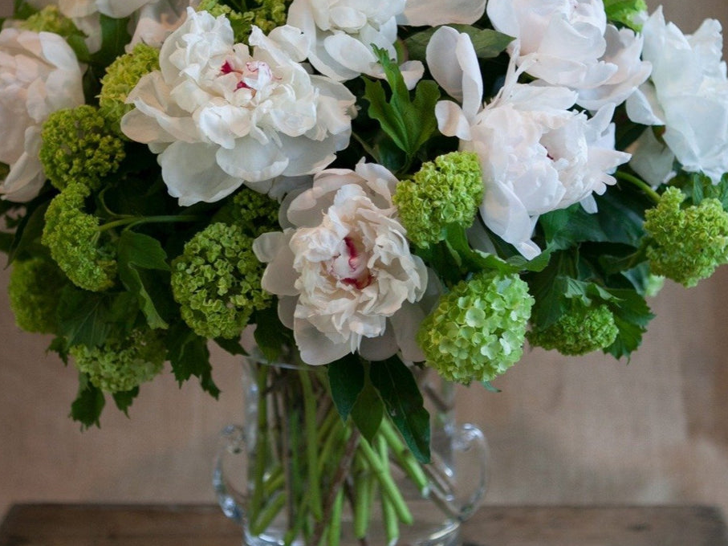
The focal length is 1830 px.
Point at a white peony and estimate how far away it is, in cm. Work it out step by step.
Pixel: (522, 141)
Endpoints: (429, 42), (591, 211)
Size in pixels = √((591 − 429)² + (211 − 42)²) = 234 px
Real size ≈ 12.2 cm
Distance = focal length × real size ÷ size in pixels = 1830 × 12.2 ÷ 234 = 95.4 cm
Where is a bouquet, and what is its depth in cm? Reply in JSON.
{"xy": [343, 148], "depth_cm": 99.3}
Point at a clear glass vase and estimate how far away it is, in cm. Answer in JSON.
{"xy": [344, 492], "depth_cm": 119.9}
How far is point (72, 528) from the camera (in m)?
1.405
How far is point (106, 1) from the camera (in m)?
1.045
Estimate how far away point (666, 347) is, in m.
1.632
